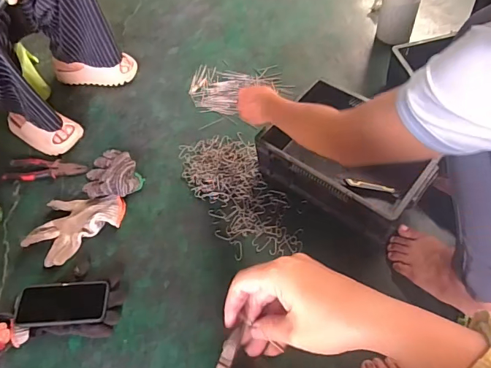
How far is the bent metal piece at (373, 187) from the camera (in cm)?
92.5
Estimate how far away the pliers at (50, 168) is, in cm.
104.2
